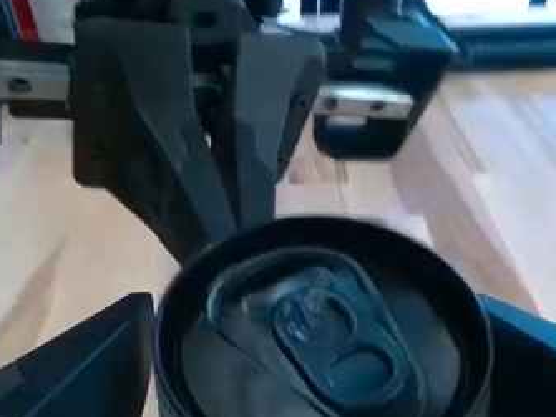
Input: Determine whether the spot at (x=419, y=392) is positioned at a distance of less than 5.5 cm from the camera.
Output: No
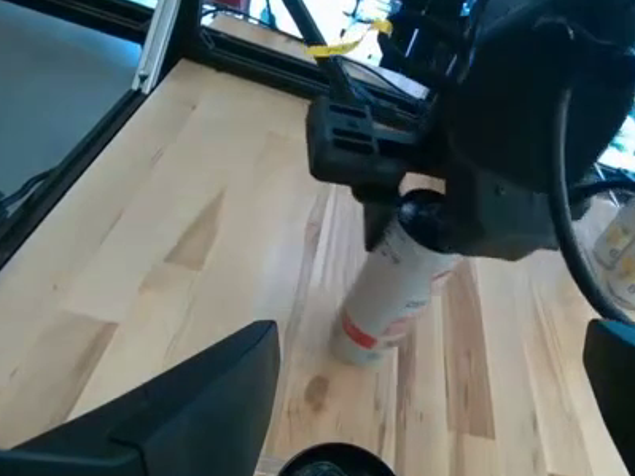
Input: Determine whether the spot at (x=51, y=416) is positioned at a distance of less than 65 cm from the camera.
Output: Yes
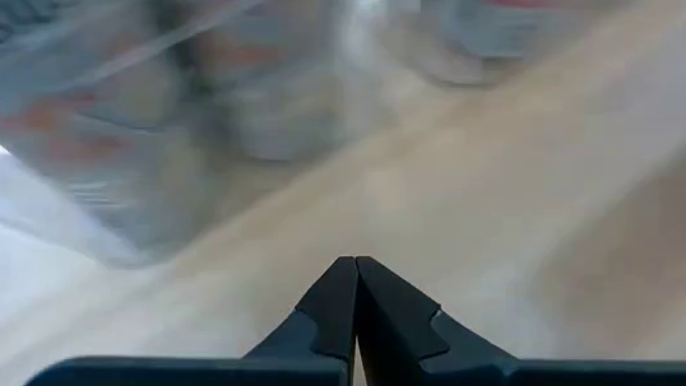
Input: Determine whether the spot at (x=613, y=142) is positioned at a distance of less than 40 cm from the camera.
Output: Yes
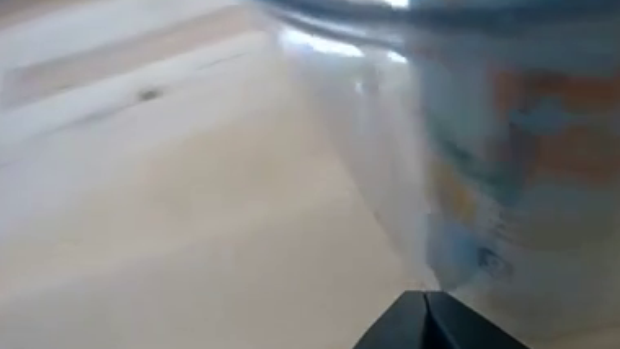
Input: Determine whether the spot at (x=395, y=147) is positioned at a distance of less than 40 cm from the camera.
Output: Yes
